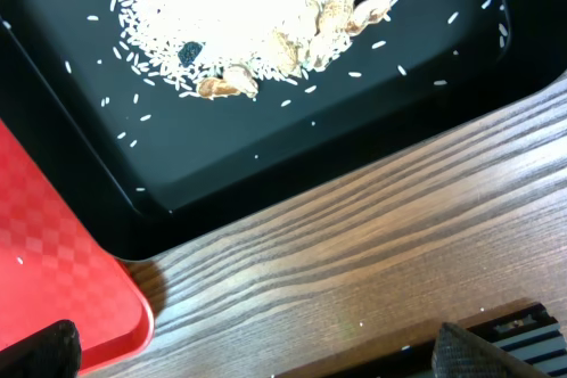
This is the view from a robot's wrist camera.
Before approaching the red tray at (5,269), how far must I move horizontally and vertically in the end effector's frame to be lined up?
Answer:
You'd move 0.201 metres to the left and 0.097 metres down.
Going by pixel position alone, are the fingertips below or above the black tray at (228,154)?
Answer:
In the image, the fingertips are below the black tray at (228,154).
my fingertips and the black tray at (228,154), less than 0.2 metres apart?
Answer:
Yes
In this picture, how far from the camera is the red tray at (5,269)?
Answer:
I'd estimate 0.291 metres.
